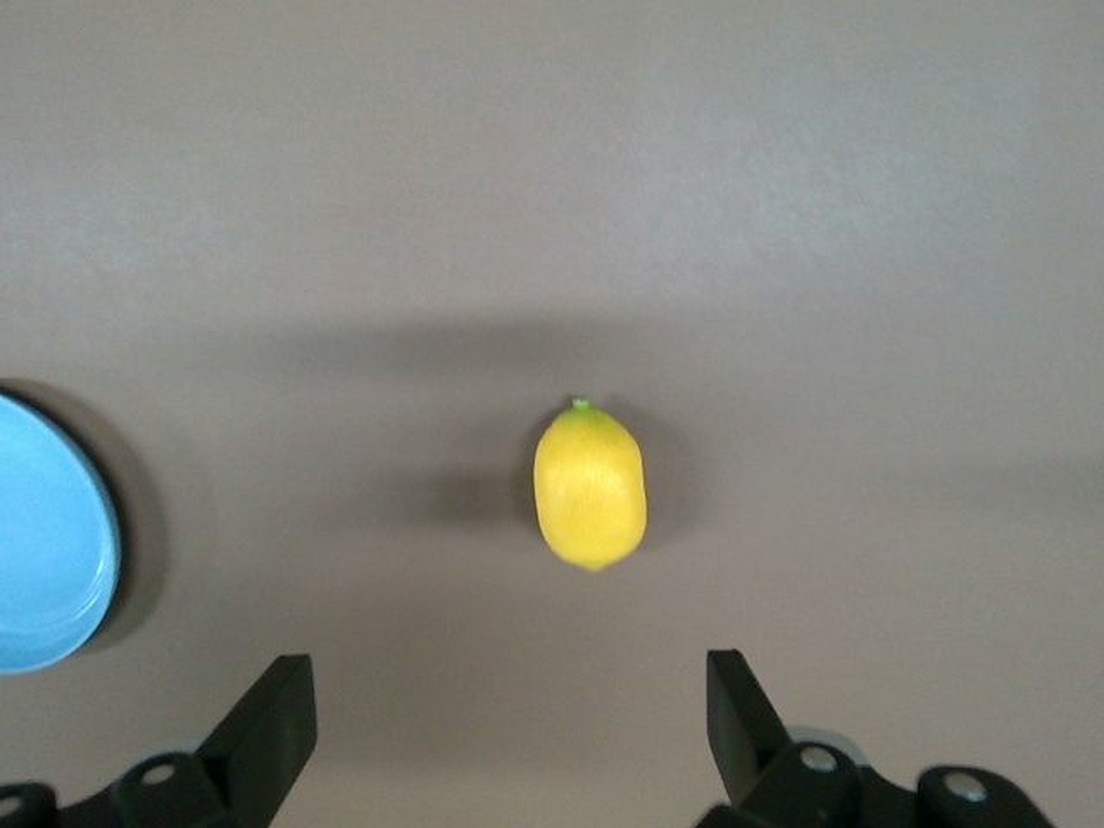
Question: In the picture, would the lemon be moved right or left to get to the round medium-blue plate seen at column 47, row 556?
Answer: Left.

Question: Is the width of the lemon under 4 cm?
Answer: No.

